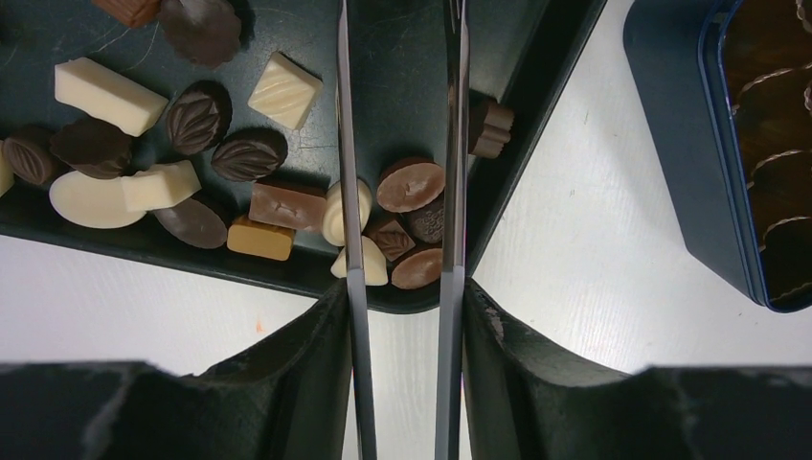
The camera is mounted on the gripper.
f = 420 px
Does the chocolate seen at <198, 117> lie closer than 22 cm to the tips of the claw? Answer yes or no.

Yes.

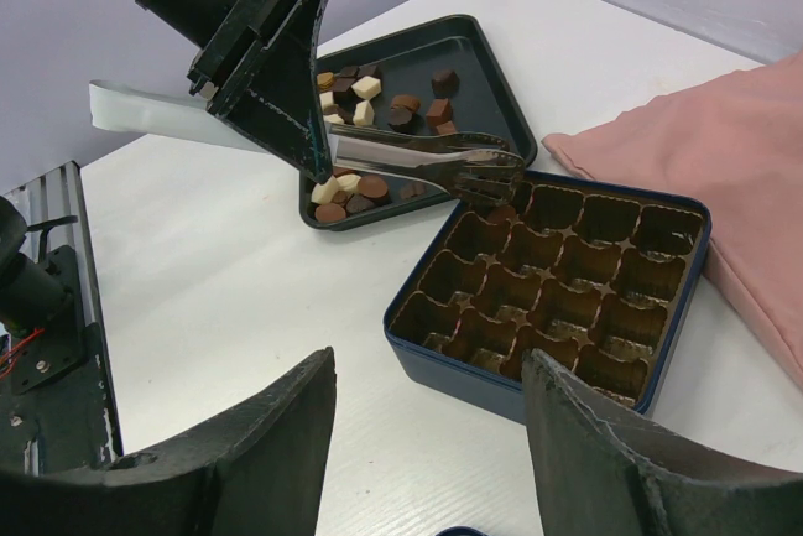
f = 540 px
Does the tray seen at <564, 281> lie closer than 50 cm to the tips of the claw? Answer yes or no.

Yes.

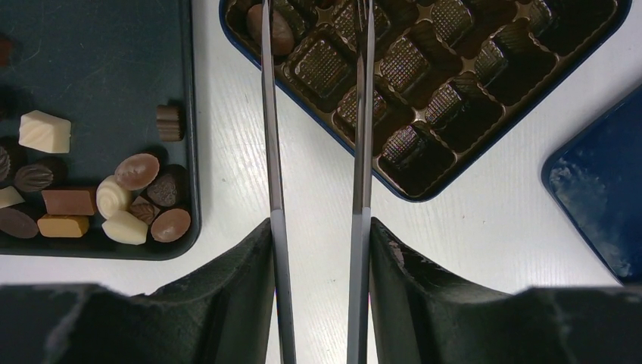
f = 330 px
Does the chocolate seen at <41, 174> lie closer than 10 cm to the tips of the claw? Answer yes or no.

No.

